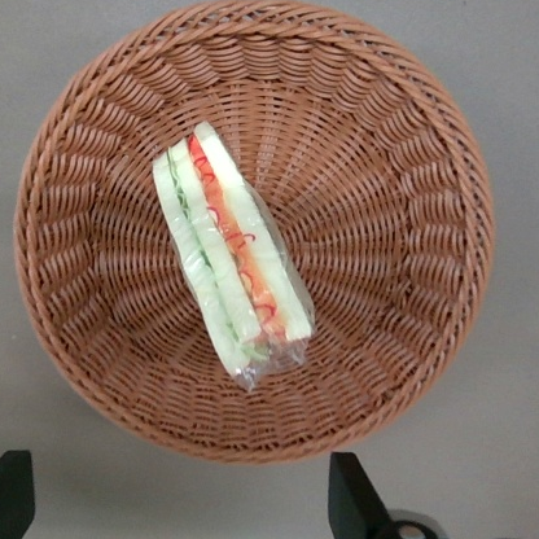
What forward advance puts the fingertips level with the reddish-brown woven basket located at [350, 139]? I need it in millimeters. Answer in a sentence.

The along-axis distance from the fingertips to the reddish-brown woven basket located at [350, 139] works out to 182 millimeters.

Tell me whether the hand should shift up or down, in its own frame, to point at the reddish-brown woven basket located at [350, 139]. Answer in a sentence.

For pointing at the reddish-brown woven basket located at [350, 139], the required vertical shift in the gripper's frame is up.

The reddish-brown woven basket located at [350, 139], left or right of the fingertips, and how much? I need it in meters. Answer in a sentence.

Relative to the jaws, the side-to-side position of the reddish-brown woven basket located at [350, 139] is 0.095 meters to the right.

